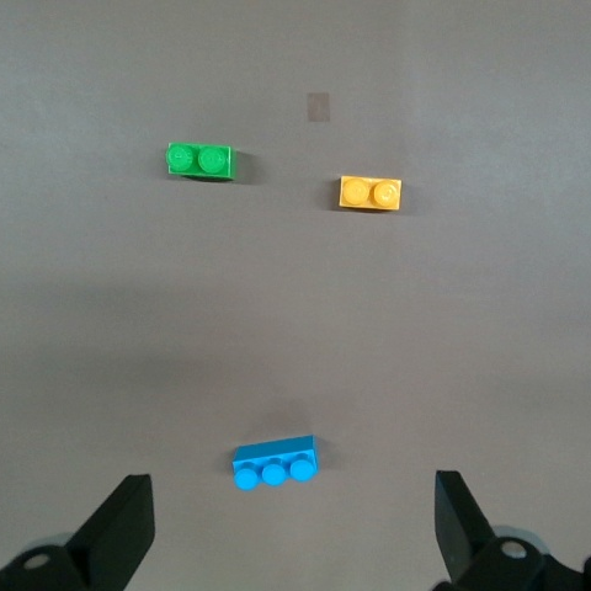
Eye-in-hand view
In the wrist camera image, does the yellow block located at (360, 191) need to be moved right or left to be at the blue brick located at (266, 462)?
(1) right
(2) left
2
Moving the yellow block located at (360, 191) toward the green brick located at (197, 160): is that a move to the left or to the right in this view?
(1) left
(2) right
1
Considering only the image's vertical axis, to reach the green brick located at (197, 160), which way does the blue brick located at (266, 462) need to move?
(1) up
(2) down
1
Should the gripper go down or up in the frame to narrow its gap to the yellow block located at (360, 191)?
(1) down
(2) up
2
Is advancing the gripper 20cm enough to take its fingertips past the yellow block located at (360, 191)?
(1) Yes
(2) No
2
